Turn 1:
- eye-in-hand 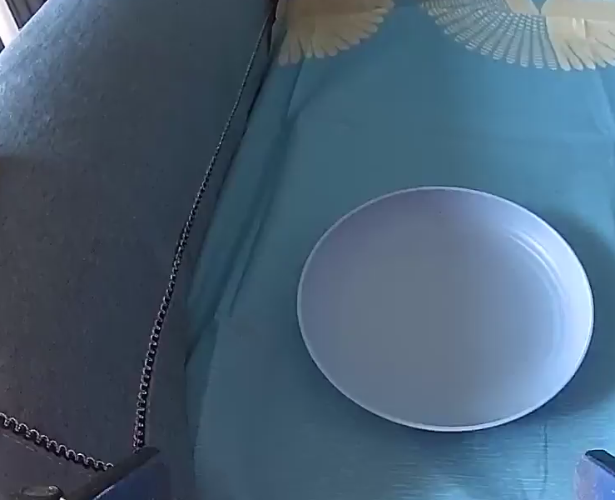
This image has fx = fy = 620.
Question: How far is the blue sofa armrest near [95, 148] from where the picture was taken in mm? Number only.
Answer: 368

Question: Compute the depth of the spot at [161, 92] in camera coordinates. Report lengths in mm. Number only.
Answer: 434

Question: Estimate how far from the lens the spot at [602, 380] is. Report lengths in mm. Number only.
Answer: 363

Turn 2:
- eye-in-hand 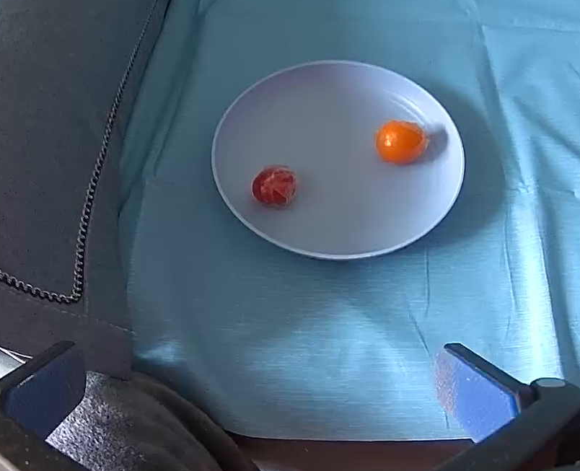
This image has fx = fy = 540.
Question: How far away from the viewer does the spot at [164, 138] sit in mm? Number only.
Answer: 441

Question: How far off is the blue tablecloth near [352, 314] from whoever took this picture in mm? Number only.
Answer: 363

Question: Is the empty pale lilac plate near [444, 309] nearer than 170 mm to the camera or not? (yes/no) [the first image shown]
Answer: no

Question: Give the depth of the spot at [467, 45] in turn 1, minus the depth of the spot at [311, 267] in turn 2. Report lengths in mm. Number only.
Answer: 231

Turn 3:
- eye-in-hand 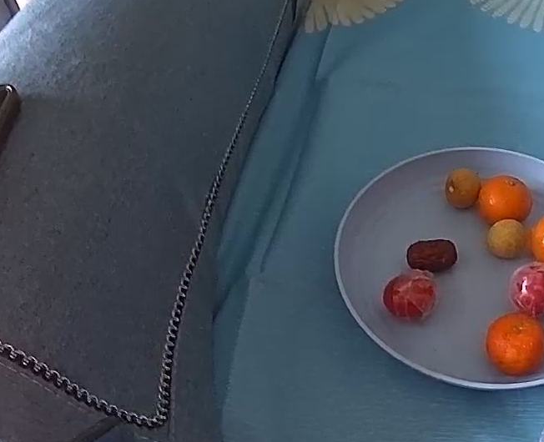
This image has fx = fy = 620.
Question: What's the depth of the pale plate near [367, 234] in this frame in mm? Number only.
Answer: 408

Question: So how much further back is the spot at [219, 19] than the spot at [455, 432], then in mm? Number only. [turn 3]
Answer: 149

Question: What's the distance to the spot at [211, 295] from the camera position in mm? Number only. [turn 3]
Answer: 396

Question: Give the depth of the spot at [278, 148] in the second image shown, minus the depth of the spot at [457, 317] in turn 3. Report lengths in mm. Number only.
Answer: 64

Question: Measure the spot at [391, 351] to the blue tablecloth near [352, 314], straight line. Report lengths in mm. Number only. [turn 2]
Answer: 37

